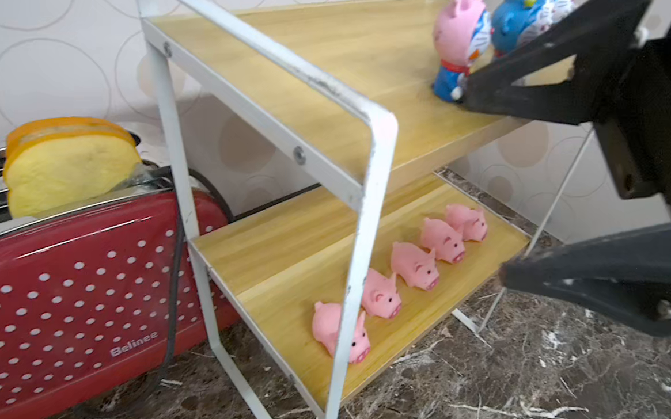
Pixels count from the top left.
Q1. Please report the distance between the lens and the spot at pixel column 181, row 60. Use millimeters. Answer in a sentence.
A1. Its depth is about 232 millimetres.

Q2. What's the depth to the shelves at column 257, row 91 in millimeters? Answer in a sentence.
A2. It's roughly 195 millimetres from the lens.

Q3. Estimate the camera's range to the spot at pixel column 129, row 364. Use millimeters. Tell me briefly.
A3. Close to 406 millimetres.

